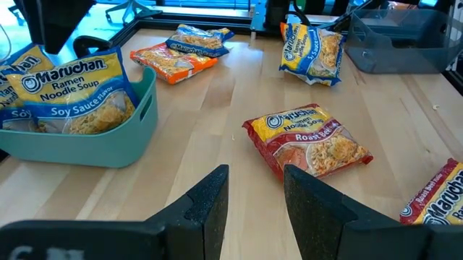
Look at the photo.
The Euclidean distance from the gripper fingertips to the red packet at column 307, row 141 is 8 inches.
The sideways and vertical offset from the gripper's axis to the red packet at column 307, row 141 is 3 inches to the right and 2 inches down.
